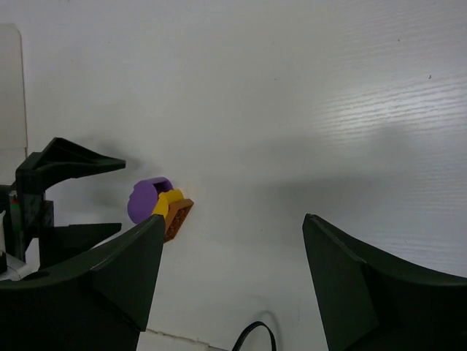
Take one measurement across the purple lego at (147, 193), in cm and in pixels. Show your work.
Real size ≈ 6.7 cm
Endpoints: (129, 216), (162, 176)
Size in the image = √((162 − 129)² + (216 − 176)²) = 52 px
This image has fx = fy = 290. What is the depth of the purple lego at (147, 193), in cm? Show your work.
Distance from the camera = focal length × real size / size in the image = 290 × 6.7 / 52 = 37.4 cm
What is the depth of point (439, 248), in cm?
24.3
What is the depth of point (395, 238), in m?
0.258
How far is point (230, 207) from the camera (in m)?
0.331
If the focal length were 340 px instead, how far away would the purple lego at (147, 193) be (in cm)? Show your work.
Distance from the camera = focal length × real size / size in the image = 340 × 6.7 / 52 = 43.8 cm
